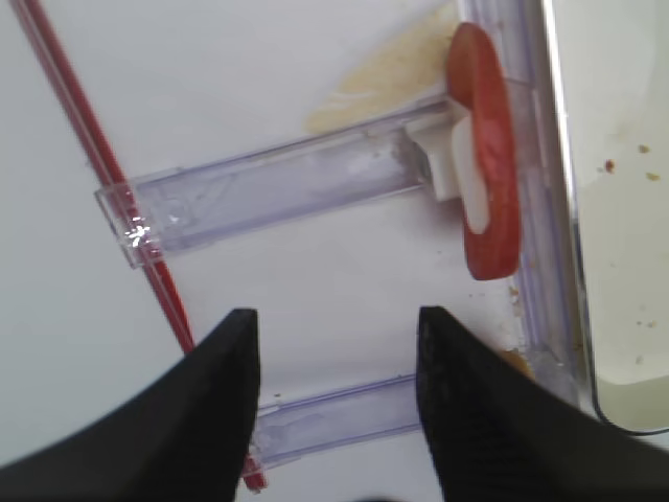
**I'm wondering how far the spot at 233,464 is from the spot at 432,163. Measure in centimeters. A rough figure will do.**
Around 12 centimeters.

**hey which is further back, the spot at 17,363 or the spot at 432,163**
The spot at 17,363.

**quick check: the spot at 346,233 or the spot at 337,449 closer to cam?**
The spot at 346,233.

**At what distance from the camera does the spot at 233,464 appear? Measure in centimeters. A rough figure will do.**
Around 10 centimeters.

